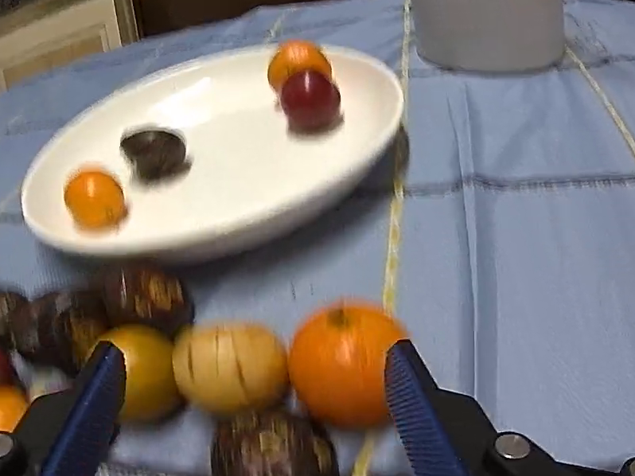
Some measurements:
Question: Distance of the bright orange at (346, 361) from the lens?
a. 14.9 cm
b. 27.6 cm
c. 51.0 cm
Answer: a.

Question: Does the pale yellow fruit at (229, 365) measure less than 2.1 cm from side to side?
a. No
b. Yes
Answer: a.

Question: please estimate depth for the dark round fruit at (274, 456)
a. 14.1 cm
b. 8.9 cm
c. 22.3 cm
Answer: a.

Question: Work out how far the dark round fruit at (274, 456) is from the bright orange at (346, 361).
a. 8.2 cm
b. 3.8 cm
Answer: b.

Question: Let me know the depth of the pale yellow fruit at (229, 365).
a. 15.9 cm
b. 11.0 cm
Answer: a.

